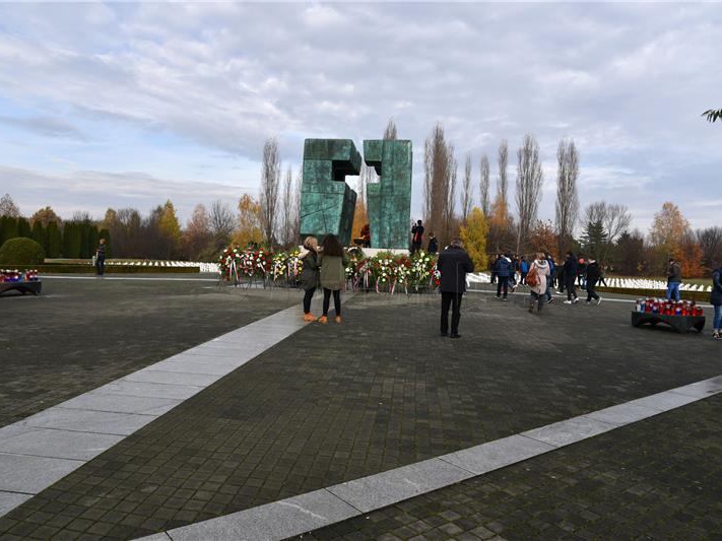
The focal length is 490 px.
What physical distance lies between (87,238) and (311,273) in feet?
165

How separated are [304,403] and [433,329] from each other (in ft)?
17.4

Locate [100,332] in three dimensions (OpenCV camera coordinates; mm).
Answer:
(-4513, 1071, 8545)

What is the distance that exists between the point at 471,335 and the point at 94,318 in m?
7.66

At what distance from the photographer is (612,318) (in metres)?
13.2

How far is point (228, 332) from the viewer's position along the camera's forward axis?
28.7 ft

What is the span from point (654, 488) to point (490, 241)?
5528cm

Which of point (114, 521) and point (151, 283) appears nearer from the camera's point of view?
point (114, 521)

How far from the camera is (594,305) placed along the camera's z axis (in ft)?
56.5

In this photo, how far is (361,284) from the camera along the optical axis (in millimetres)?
18375

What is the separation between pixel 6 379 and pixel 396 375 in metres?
4.43

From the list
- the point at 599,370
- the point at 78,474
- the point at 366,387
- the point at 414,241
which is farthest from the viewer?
the point at 414,241

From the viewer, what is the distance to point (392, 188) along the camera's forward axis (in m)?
19.1

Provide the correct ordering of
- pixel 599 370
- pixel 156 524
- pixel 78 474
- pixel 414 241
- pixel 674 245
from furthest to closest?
pixel 674 245
pixel 414 241
pixel 599 370
pixel 78 474
pixel 156 524

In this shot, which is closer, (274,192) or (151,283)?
(151,283)

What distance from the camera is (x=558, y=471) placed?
3.57 m

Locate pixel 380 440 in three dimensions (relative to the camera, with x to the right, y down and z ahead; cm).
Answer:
(16, 139, 405)

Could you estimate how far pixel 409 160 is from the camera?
19.1 metres

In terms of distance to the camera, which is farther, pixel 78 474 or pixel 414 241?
pixel 414 241

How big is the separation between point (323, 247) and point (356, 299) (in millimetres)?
5316

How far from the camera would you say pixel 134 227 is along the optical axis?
60.8 m

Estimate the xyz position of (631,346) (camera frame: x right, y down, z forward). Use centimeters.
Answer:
(485, 137, 886)

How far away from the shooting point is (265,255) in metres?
17.6
